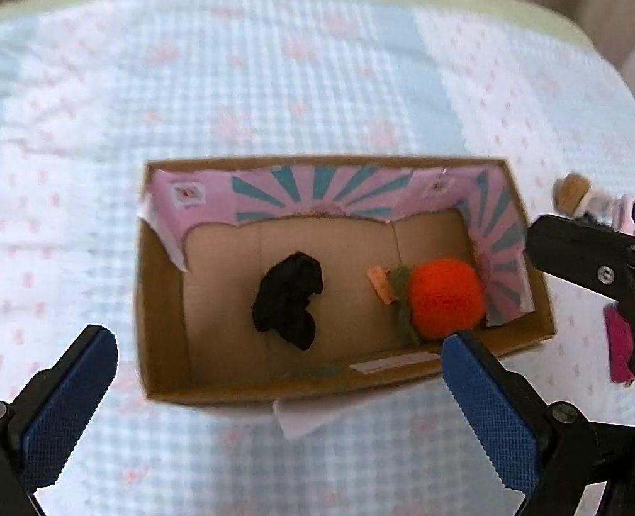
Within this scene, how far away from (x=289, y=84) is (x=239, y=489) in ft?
1.388

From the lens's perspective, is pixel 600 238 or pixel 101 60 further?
pixel 101 60

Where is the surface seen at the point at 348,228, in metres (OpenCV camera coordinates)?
(0.030, -0.029, 0.372)

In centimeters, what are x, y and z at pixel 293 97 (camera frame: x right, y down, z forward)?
(-2.5, -18.1, 41.2)

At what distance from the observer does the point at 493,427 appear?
8.4 centimetres

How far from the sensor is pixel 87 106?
36.4 cm

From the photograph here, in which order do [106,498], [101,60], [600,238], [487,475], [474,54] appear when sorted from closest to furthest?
[600,238] < [106,498] < [487,475] < [101,60] < [474,54]

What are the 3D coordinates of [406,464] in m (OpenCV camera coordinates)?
(0.083, 0.187, 0.310)

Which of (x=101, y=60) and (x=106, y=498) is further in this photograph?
(x=101, y=60)

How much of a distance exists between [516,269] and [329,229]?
0.182 m

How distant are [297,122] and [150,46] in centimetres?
22.0

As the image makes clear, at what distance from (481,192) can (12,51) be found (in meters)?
0.632

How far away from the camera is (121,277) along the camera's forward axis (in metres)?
0.321

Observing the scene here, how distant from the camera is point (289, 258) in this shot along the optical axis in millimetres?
340

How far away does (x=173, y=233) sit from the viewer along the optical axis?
0.311 m

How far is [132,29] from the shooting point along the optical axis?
402mm

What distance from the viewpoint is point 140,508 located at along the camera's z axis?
25.4 centimetres

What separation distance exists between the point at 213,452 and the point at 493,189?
1.121 ft

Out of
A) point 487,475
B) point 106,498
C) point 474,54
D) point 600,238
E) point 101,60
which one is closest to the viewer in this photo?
point 600,238

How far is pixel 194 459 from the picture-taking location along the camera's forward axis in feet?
0.921

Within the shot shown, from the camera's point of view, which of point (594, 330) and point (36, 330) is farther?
point (594, 330)

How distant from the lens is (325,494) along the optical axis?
11.41 inches

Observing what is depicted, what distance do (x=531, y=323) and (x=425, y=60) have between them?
1.215ft
